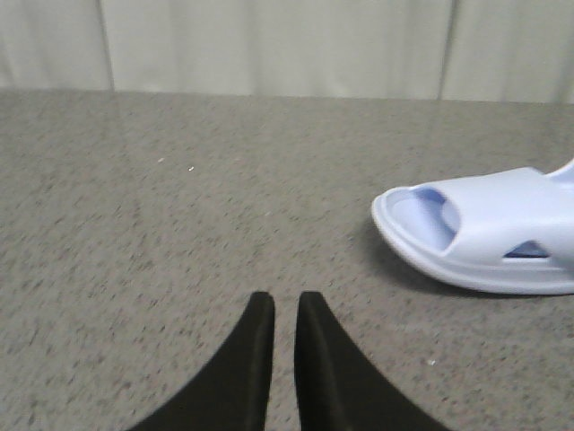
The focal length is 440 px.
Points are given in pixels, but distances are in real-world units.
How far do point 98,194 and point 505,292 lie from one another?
0.314 m

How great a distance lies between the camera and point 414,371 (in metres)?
0.239

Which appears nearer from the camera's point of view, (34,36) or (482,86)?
(34,36)

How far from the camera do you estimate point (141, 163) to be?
1.370 ft

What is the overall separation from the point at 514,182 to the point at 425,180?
0.114 metres

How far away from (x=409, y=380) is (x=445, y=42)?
480 mm

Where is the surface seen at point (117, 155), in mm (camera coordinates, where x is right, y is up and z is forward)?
(-165, 41, 429)

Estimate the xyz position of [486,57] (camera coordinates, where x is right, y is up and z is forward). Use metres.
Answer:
(0.266, 0.188, 0.597)

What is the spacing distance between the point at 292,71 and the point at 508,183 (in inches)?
14.09

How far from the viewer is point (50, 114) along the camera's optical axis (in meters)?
0.505

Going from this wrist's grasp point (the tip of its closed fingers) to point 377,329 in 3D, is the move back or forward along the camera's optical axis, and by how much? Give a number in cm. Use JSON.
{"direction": "forward", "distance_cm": 14.6}

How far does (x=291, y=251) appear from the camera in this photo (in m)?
0.318

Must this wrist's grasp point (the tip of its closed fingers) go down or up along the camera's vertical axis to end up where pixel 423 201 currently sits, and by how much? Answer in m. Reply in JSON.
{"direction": "up", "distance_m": 0.030}

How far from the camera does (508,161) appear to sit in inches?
18.14

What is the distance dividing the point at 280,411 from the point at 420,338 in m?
0.093

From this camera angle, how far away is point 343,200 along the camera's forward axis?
0.381 m

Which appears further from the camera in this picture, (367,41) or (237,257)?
(367,41)

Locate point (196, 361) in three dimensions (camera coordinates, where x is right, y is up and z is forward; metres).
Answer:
(-0.048, -0.087, 0.237)

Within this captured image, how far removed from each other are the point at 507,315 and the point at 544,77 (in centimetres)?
47.8

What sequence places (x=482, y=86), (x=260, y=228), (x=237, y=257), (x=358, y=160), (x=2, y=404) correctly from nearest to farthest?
(x=2, y=404)
(x=237, y=257)
(x=260, y=228)
(x=358, y=160)
(x=482, y=86)

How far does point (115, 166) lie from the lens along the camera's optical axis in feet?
1.345

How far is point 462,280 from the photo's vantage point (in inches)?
10.80

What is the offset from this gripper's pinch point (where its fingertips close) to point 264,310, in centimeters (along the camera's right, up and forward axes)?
(-0.5, 0.8, -1.7)

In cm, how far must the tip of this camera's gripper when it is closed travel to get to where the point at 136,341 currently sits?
16.1

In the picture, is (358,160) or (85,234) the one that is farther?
(358,160)

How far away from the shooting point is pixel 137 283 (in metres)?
0.285

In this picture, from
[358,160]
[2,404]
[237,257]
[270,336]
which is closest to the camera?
[270,336]
